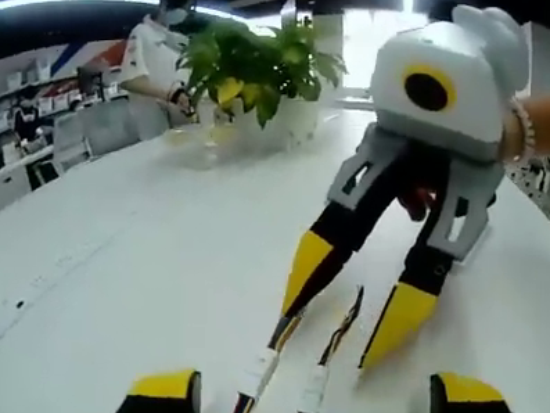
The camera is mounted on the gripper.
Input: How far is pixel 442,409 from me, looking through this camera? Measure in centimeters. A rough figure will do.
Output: Maybe 7 centimeters.
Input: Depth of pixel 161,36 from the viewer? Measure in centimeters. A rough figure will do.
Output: It's roughly 122 centimeters from the lens.
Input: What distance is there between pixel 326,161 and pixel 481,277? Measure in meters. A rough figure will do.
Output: Roughly 0.39 meters in a straight line.
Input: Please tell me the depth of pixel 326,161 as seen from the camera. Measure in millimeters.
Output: That's 558 millimeters.
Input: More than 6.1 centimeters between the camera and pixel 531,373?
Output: Yes
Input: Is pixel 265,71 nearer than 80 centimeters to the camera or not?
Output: Yes
